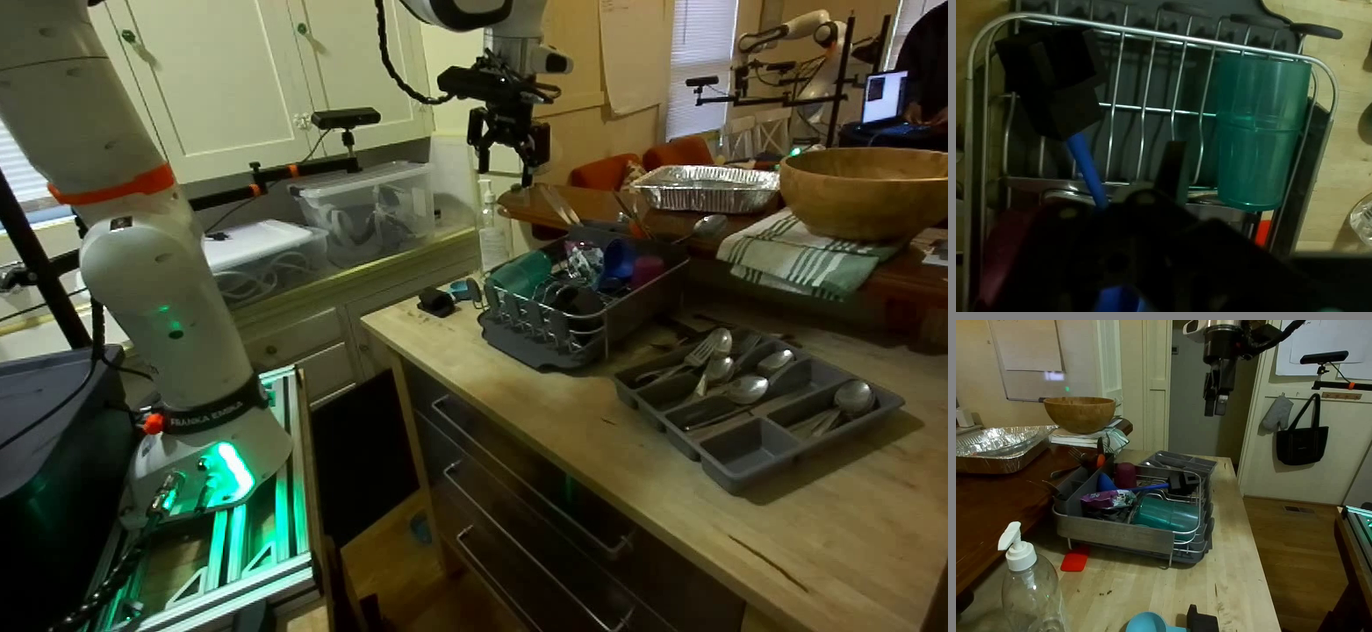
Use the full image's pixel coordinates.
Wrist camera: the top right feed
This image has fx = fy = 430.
The teal-green plastic cup at (1262, 132) measures 3.1 inches across.
At full length, the teal-green plastic cup at (1262, 132) measures close to 5.7 inches.
From the viewpoint of this photo, the black-ended blue utensil at (1088, 169) is 15.5 inches away.
